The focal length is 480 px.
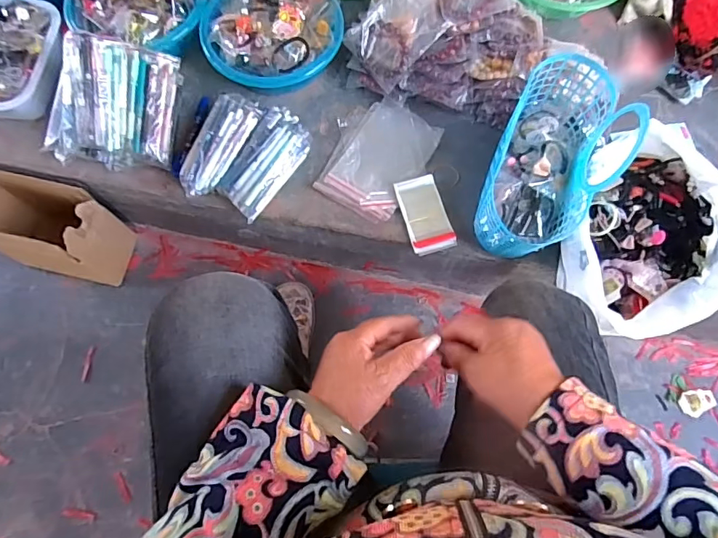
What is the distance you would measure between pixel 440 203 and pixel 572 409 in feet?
1.489

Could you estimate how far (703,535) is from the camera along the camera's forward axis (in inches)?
11.37

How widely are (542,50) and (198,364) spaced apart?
2.256 feet

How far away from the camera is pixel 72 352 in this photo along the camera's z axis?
882mm

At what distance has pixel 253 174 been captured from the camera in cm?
72.8

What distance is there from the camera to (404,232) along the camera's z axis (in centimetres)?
73.9

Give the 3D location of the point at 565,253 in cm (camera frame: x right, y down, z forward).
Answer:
(28.6, -2.2, 65.2)

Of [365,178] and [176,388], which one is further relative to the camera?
[365,178]

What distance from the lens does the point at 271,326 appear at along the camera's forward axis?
0.420 m

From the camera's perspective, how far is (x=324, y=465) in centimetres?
33.9

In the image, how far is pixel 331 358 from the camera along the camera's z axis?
1.281 ft

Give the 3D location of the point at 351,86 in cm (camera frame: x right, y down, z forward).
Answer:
(-1.2, -31.2, 81.2)

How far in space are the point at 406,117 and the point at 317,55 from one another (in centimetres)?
17.3

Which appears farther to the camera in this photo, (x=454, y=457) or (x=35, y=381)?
(x=35, y=381)

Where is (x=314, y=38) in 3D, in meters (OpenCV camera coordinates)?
(-0.070, -0.365, 0.751)

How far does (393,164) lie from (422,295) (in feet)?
0.850

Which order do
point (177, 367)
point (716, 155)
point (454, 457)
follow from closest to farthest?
point (177, 367) < point (454, 457) < point (716, 155)

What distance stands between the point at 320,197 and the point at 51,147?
0.409 meters

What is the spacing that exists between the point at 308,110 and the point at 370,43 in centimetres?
14.7

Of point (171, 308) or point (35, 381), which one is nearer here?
point (171, 308)

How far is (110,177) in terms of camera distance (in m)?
0.776

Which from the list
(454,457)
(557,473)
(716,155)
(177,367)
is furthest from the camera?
(716,155)

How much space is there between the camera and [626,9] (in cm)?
85.2
